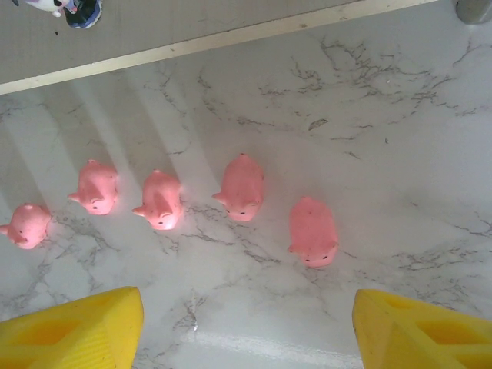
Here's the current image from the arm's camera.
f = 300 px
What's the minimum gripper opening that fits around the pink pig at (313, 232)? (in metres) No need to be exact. 0.03
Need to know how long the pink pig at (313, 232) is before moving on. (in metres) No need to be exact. 0.04
